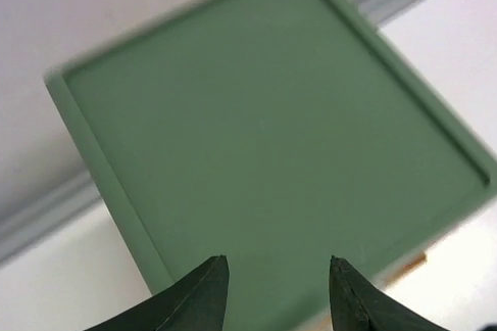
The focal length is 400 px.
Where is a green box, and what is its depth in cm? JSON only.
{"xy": [255, 131], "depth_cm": 21.6}
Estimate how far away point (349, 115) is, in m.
0.218
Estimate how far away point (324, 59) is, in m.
0.231
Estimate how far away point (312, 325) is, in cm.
18.8
